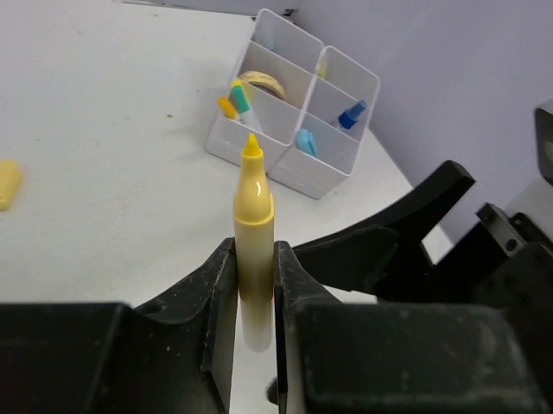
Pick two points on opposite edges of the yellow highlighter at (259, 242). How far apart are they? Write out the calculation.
True size ≈ 1.3 cm
Edge pixels: (235, 242), (273, 242)
Apparent size = 273 − 235 = 38 px
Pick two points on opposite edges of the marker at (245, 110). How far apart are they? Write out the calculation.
True size ≈ 6.1 cm
Edge pixels: (233, 81), (253, 129)
Apparent size = √((253 − 233)² + (129 − 81)²) = 52 px
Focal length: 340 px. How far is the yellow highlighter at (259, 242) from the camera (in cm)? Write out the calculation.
Distance from the camera = focal length × true size ÷ apparent size = 340 × 1.3 ÷ 38 = 11.6 cm
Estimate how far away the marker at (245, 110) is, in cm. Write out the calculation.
Distance from the camera = focal length × true size ÷ apparent size = 340 × 6.1 ÷ 52 = 39.9 cm
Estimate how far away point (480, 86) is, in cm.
56.2
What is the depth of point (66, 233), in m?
0.32
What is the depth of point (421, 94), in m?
0.63
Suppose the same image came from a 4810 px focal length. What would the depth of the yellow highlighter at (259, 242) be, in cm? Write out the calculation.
Distance from the camera = focal length × true size ÷ apparent size = 4810 × 1.3 ÷ 38 = 164.6 cm
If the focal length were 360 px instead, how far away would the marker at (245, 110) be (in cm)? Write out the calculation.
Distance from the camera = focal length × true size ÷ apparent size = 360 × 6.1 ÷ 52 = 42.2 cm
